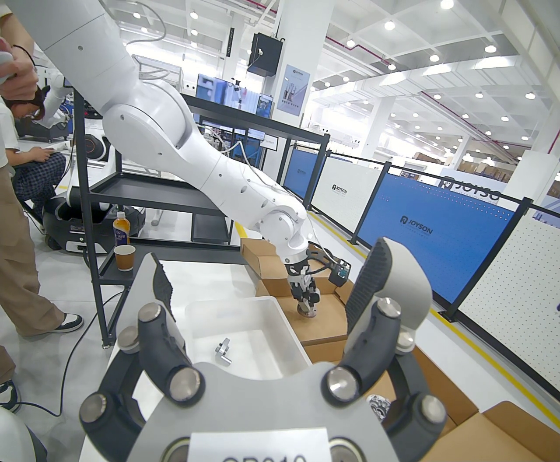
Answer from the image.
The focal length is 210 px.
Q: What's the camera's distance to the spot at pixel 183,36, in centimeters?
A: 467.2 cm
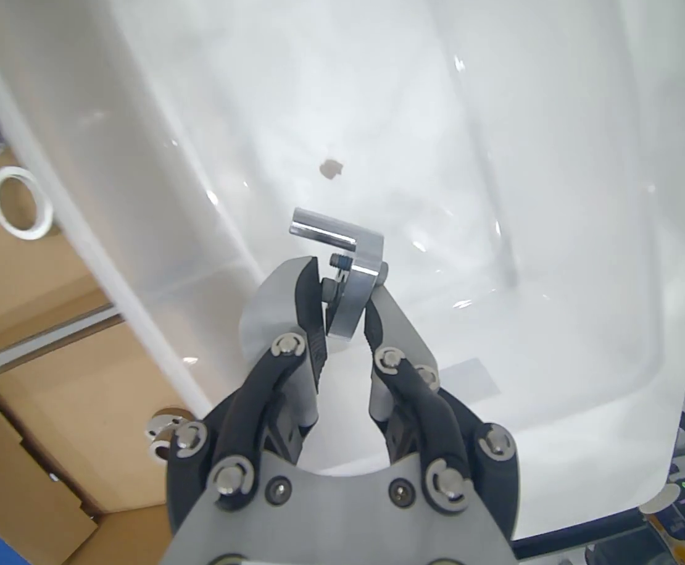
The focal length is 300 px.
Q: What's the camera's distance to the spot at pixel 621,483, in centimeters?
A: 28.7 cm
